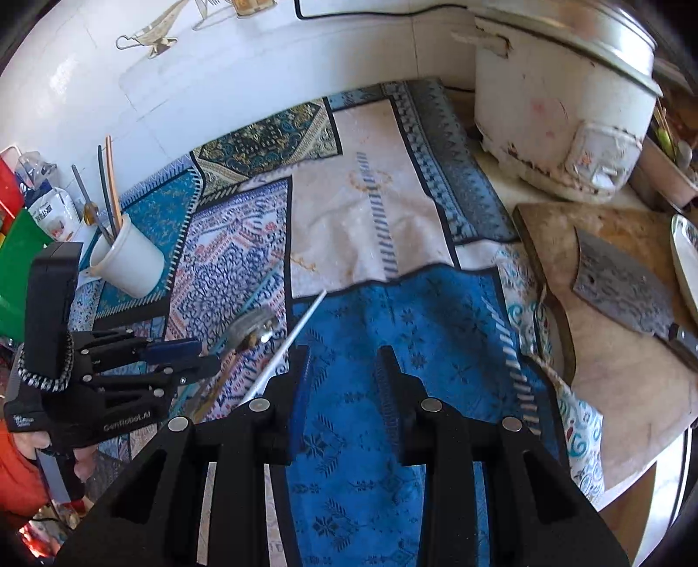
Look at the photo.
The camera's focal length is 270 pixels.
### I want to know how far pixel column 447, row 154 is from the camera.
It's about 31.1 cm away.

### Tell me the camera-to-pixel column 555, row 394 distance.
Depth: 13.9 cm.

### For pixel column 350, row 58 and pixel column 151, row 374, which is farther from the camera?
Pixel column 350, row 58 is the more distant one.

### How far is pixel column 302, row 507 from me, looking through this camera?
Its depth is about 16.5 cm.

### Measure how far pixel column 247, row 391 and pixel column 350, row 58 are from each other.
Close to 43.9 cm.

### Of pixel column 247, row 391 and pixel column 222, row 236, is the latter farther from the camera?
Yep

